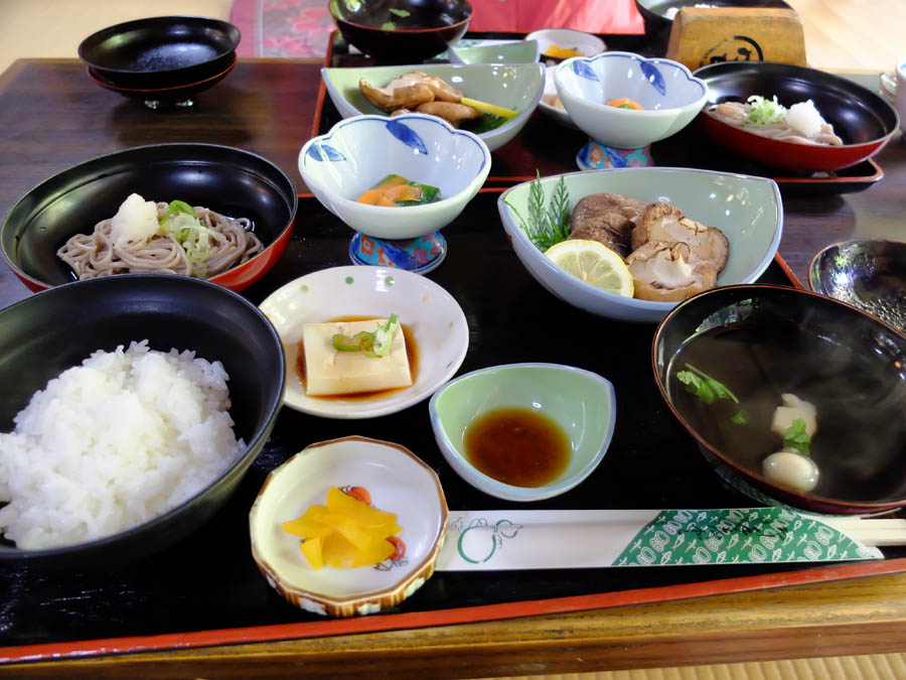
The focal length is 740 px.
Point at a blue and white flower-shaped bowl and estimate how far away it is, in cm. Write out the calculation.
Location: (400, 156)
Opposite edges: (299, 170), (488, 170)
Size in the image = 488 − 299 = 189 px
Real size ≈ 11.4 cm
Distance from the camera = focal length × real size ÷ size in the image = 740 × 11.4 ÷ 189 = 44.6 cm
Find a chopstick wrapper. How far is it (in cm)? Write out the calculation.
Location: (639, 538)
Opposite edges: (446, 541), (878, 550)
Size in the image = √((878 − 446)² + (550 − 541)²) = 432 px
Real size ≈ 18.3 cm
Distance from the camera = focal length × real size ÷ size in the image = 740 × 18.3 ÷ 432 = 31.3 cm
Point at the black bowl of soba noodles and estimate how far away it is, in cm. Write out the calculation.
Location: (792, 116)
Opposite edges: (706, 102), (893, 134)
Size in the image = √((893 − 706)² + (134 − 102)²) = 190 px
Real size ≈ 14.1 cm
Distance from the camera = focal length × real size ÷ size in the image = 740 × 14.1 ÷ 190 = 54.9 cm
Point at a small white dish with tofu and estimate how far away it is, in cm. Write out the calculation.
Location: (357, 320)
Opposite edges: (283, 343), (468, 338)
Size in the image = √((468 − 283)² + (343 − 338)²) = 185 px
Real size ≈ 9.4 cm
Distance from the camera = focal length × real size ÷ size in the image = 740 × 9.4 ÷ 185 = 37.6 cm
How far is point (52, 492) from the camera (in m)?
0.284
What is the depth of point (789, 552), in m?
0.311
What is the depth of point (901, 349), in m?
0.336
